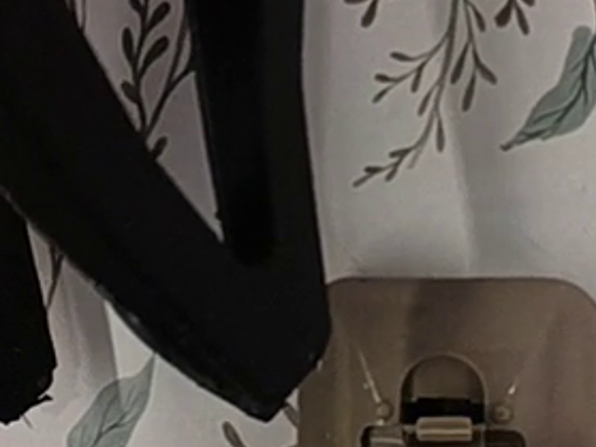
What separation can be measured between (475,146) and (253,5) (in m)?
0.060

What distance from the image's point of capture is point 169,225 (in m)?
0.068

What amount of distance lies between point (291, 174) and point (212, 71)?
0.049 ft

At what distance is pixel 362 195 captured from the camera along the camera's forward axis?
0.131 metres

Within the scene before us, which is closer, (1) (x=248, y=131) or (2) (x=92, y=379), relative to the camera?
(1) (x=248, y=131)

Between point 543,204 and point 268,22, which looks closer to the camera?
point 268,22

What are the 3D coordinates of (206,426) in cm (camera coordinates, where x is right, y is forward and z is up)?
(-1.8, 13.6, -3.8)

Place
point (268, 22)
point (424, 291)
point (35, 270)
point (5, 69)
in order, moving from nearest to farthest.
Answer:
1. point (5, 69)
2. point (268, 22)
3. point (424, 291)
4. point (35, 270)

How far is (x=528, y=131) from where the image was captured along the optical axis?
0.123 meters

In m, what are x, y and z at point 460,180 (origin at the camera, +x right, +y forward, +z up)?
(0.028, 0.126, 0.007)

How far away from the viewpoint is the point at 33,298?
0.437ft

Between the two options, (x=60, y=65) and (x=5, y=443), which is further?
(x=5, y=443)

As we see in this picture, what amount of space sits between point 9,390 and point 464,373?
0.080 meters

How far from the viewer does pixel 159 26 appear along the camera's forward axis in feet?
0.483

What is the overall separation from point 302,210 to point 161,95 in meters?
0.073

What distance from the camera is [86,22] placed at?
0.503 feet

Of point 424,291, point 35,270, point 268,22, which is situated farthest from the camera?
point 35,270

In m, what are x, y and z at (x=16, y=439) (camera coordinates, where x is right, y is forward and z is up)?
(-0.063, 0.149, -0.047)

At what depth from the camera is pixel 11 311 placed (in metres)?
0.129

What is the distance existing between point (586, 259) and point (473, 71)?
3.9 cm

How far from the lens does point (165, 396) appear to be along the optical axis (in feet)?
0.456

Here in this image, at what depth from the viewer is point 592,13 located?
0.121 meters

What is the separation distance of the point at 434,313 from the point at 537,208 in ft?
0.099
